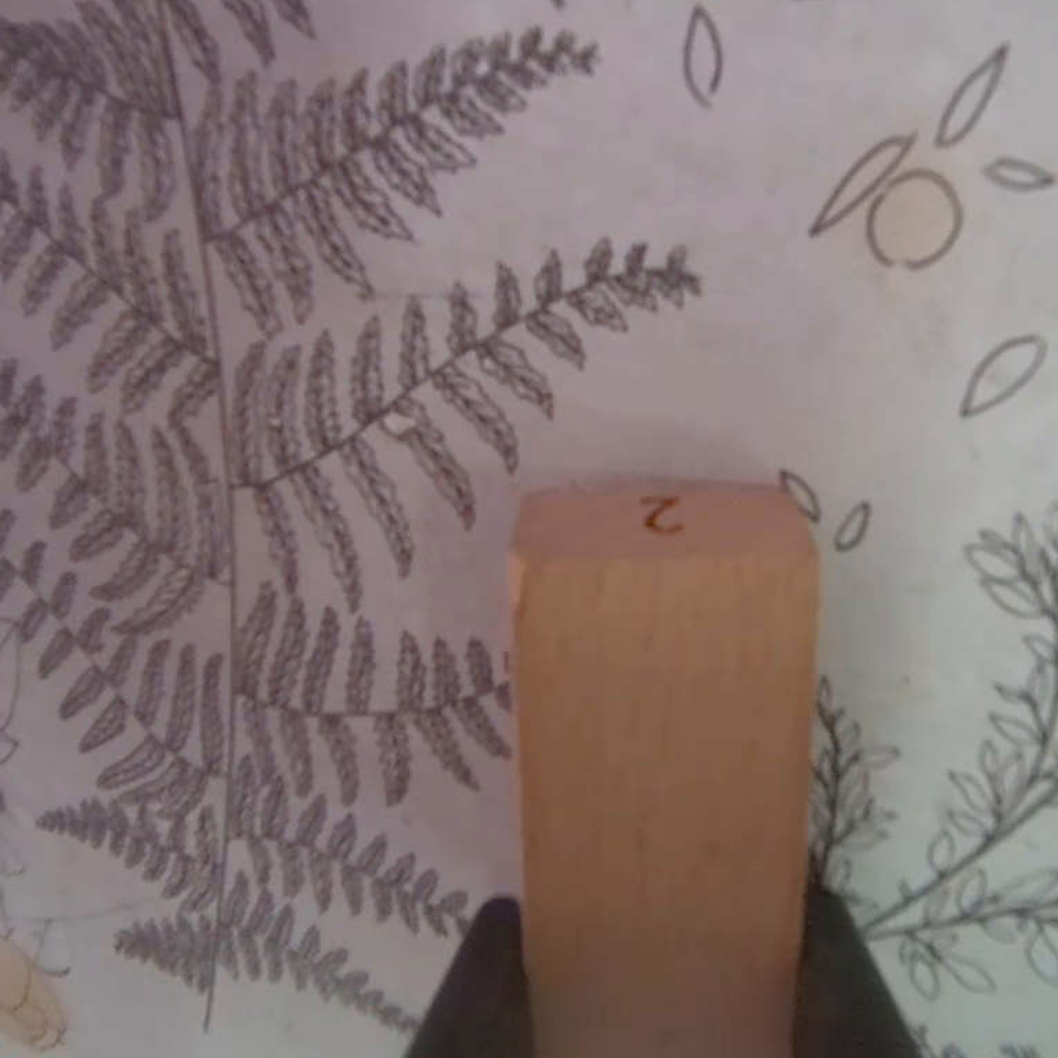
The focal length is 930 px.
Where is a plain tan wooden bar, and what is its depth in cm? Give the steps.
Location: (697, 934)
Edge pixels: (524, 878), (802, 878)
Apparent size = 802 - 524 = 278 px
Physical size ≈ 2.3 cm
Distance = focal length * physical size / apparent size = 930 * 2.3 / 278 = 7.7 cm
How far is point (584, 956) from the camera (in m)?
0.078
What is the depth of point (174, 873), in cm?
12.2
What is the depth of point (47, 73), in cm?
9.4
